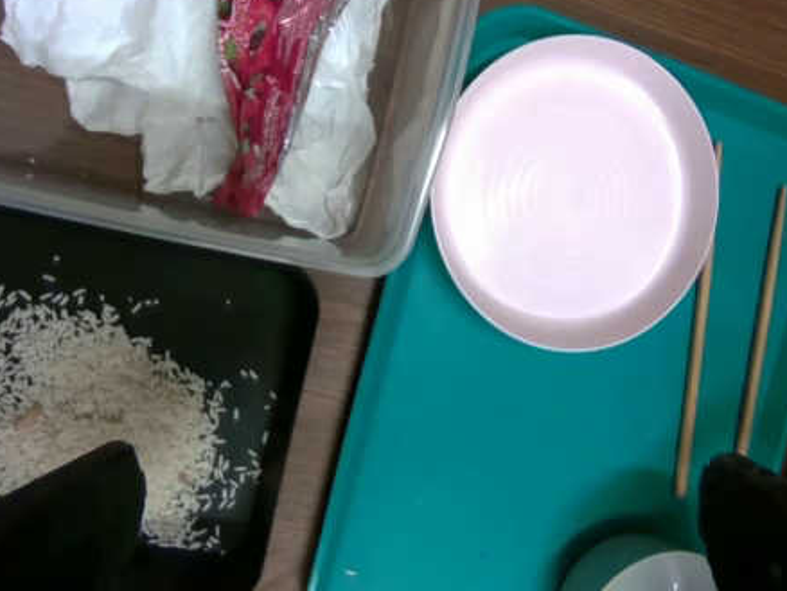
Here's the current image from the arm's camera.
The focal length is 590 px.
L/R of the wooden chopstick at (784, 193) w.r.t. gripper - right
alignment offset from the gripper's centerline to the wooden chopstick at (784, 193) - right by 250 mm and down by 57 mm
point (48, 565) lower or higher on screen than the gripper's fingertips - lower
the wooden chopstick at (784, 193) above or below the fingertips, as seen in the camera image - above
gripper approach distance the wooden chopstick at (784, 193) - 314 mm
